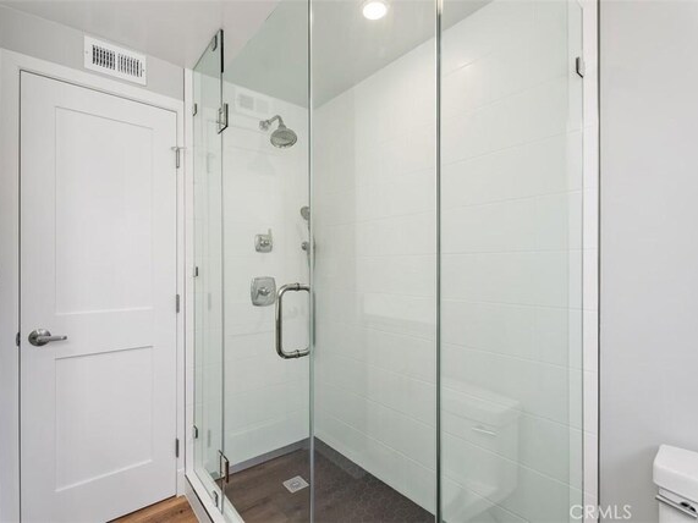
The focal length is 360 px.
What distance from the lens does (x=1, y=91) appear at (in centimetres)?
155

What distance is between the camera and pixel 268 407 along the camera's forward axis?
167 centimetres

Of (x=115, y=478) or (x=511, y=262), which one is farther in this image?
(x=115, y=478)

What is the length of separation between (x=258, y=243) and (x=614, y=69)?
1.47 metres

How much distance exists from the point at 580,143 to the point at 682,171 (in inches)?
11.5

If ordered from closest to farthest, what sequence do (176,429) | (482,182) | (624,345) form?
(624,345)
(482,182)
(176,429)

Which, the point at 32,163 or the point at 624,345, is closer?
the point at 624,345

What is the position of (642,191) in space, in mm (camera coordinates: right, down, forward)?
(886, -212, 1085)

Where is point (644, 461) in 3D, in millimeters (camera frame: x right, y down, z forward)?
(878, 594, 1066)

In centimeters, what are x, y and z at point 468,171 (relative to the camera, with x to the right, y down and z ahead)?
(45, -33, 133)

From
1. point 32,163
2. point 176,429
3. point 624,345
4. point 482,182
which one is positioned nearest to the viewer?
point 624,345

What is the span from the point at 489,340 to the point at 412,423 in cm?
42

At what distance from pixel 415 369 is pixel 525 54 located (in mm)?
1215

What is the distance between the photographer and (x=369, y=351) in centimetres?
145

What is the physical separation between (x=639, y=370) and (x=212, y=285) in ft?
6.22

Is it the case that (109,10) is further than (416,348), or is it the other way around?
(109,10)

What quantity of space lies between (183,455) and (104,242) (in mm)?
1278

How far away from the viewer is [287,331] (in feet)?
4.81

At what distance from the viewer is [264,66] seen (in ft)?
5.37

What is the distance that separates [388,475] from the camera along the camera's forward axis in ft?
4.65

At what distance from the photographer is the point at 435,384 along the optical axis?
119 cm

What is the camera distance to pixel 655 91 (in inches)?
41.8

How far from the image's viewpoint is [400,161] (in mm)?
1408
